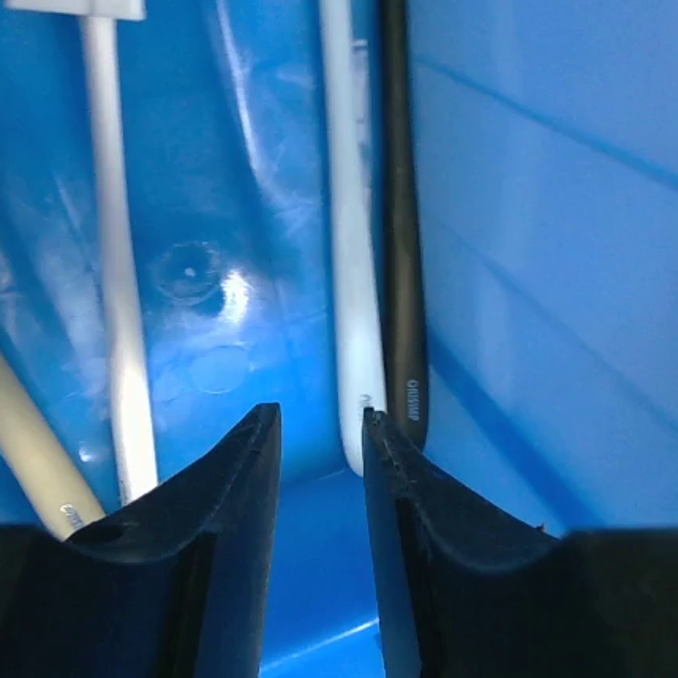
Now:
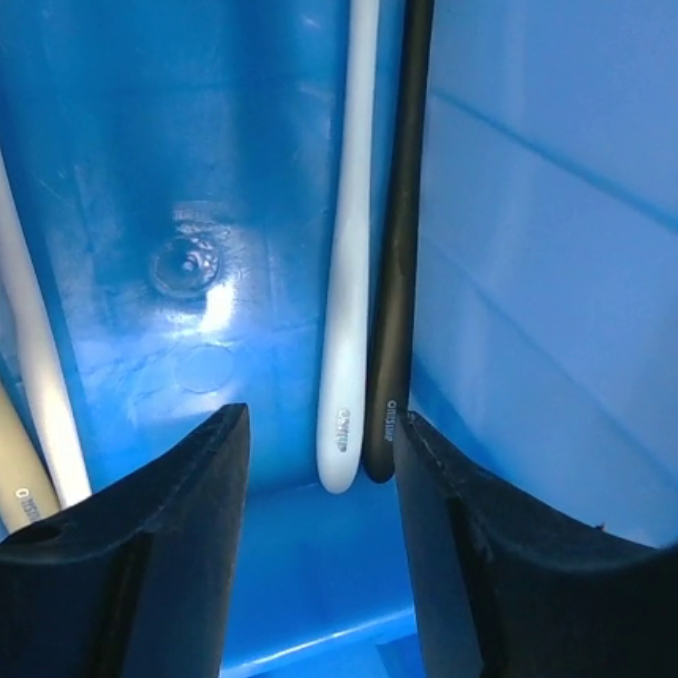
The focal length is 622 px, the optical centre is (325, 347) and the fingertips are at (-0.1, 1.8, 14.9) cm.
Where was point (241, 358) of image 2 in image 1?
[256, 355]
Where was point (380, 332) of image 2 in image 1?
[392, 314]
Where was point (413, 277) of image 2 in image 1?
[418, 255]
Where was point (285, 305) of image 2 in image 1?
[293, 298]
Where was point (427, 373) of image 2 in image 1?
[449, 352]
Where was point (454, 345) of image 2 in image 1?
[473, 322]
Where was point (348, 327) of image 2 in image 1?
[357, 313]
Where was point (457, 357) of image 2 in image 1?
[477, 334]
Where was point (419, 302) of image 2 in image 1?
[430, 281]
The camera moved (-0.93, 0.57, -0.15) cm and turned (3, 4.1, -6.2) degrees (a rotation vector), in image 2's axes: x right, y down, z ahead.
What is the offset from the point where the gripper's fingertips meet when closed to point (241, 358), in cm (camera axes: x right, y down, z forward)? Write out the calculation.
Same point in image 1: (256, 355)
Lens distortion: small
With the camera's turn undone = (256, 355) rotated by (-3, -4.1, 6.2) degrees = (208, 378)
Parallax in x = 208 − 241 = -33 px
Pixels from centre = 208 − 325 = -117 px
Depth = (focal length × move right − pixels from centre × move ahead) / parallax = (622 × (-0.93) − (-117) × (-0.15)) / (-33) = (-578.46 − 17.55) / (-33) = -596.01 / (-33) = 18.1 cm
Right of the camera = (x − centre x) × depth / focal length = (241 − 325) × 18.1 / 622 = -2.4 cm
Down from the camera = (y − centre y) × depth / focal length = (358 − 347) × 18.1 / 622 = 0.3 cm
Offset = (right, down, depth) − fingertips = (-2.4, 0.3, 18.1) − (-0.1, 1.8, 14.9) = (-2.3, -1.5, 3.2) cm
Would closing now pinch that exact spot? no
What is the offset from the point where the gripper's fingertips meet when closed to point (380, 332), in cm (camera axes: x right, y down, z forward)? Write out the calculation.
Same point in image 1: (392, 314)
Lens distortion: small
With the camera's turn undone = (392, 314) rotated by (-3, -4.1, 6.2) degrees = (349, 352)
Parallax in x = 349 − 380 = -31 px
Pixels from centre = 349 − 325 = 24 px
Depth = (focal length × move right − pixels from centre × move ahead) / parallax = (622 × (-0.93) − 24 × (-0.15)) / (-31) = (-578.46 − (-3.6)) / (-31) = -574.86 / (-31) = 18.5 cm
Right of the camera = (x − centre x) × depth / focal length = (380 − 325) × 18.5 / 622 = 1.6 cm
Down from the camera = (y − centre y) × depth / focal length = (332 − 347) × 18.5 / 622 = -0.4 cm
Offset = (right, down, depth) − fingertips = (1.6, -0.4, 18.5) − (-0.1, 1.8, 14.9) = (1.7, -2.2, 3.6) cm
Would closing now pinch that exact spot? no
